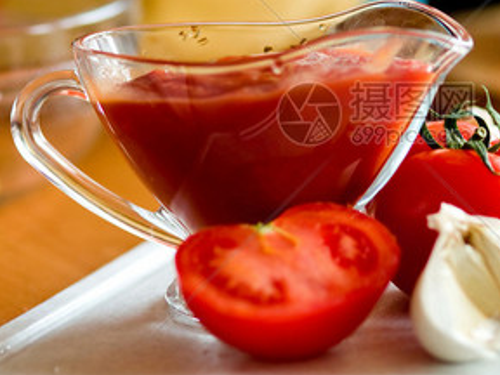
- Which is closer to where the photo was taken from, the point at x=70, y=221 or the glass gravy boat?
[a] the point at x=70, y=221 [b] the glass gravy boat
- b
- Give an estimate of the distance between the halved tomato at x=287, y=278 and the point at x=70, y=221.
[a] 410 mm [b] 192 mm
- b
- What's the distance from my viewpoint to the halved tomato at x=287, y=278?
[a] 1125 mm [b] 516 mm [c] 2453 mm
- b
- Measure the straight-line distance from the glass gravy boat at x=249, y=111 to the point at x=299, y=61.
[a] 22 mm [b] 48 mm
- a
